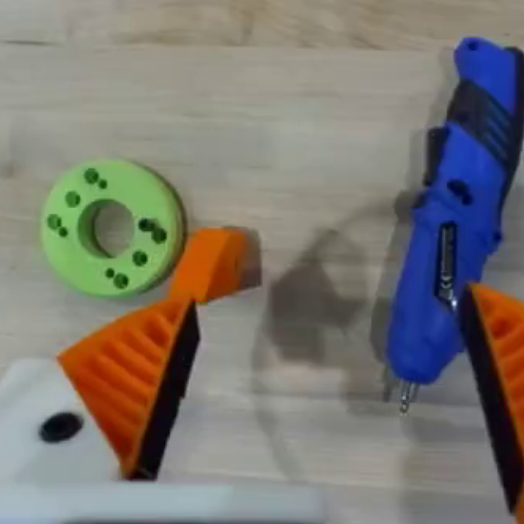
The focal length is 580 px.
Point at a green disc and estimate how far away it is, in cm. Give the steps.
Position in the image: (99, 181)
Endpoints: (41, 228), (183, 228)
Size in the image = 183 − 41 = 142 px
Real size ≈ 9.1 cm
Distance from the camera = focal length × real size ÷ size in the image = 580 × 9.1 ÷ 142 = 37.2 cm
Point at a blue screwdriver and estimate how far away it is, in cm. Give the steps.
Position in the image: (474, 147)
Endpoints: (424, 383), (494, 44)
Size in the image = √((494 − 424)² + (383 − 44)²) = 346 px
Real size ≈ 19.9 cm
Distance from the camera = focal length × real size ÷ size in the image = 580 × 19.9 ÷ 346 = 33.4 cm
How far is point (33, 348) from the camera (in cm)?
39.4
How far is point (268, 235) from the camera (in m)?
0.38
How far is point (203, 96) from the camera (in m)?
0.38
